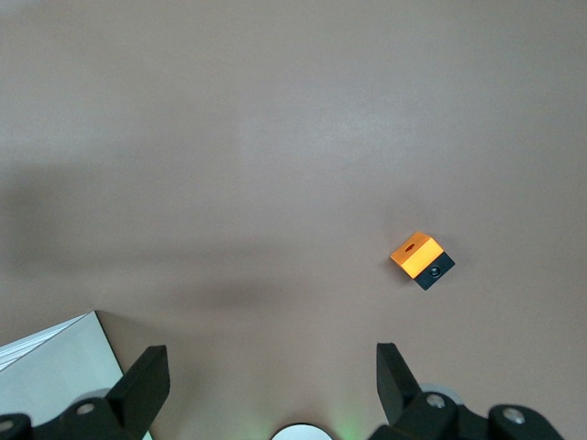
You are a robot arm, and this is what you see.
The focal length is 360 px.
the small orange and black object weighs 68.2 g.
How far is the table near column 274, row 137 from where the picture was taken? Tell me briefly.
65.3 cm or so.

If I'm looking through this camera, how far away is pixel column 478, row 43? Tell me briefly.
Roughly 62.8 cm from the viewpoint.

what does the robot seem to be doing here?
probably reaching for a small object

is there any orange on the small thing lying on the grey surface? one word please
yes

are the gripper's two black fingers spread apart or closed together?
they're spread wide apart.

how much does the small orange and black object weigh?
68.2 g

